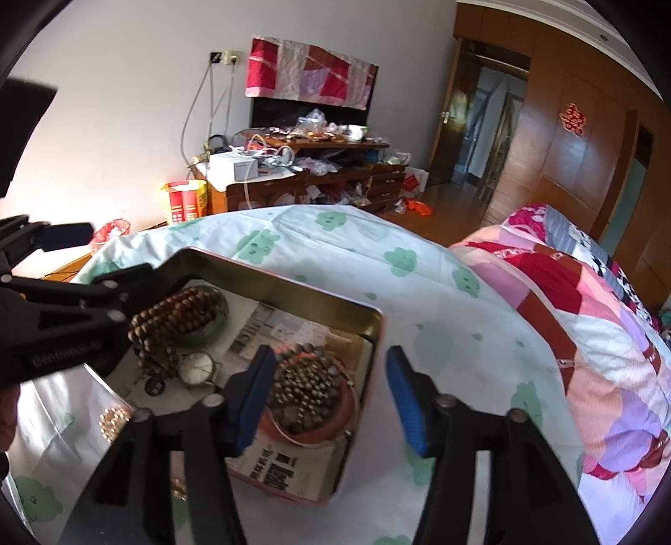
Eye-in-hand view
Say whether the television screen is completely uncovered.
no, a cloth is draped over it
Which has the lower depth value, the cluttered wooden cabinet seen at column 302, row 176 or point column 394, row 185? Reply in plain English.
The cluttered wooden cabinet seen at column 302, row 176 is nearer.
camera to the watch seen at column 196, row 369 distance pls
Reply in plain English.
The depth is 0.17 m.
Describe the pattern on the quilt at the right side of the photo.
multicoloured patchwork
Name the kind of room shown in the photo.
a bedroom
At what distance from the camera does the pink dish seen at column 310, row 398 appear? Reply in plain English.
It's 0.16 m away.
